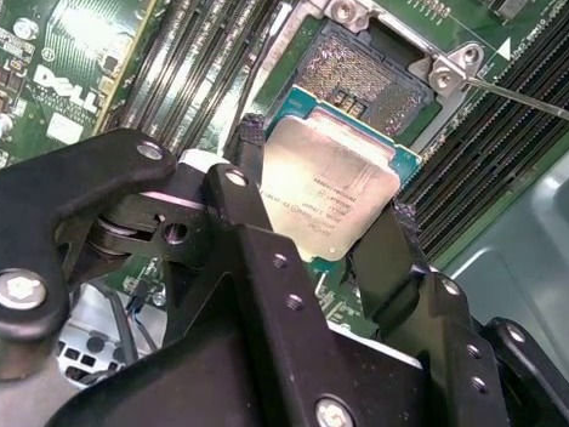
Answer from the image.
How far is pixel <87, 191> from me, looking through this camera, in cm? Maybe 8.4 centimeters.
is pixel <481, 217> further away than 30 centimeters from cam no
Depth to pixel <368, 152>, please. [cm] Maybe 14.3 centimeters.
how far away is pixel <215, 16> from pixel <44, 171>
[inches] My estimate is 4.5 inches.
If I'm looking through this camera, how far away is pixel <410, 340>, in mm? It's about 108 millimeters away.
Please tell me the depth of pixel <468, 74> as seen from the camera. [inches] Somewhere near 7.3 inches.
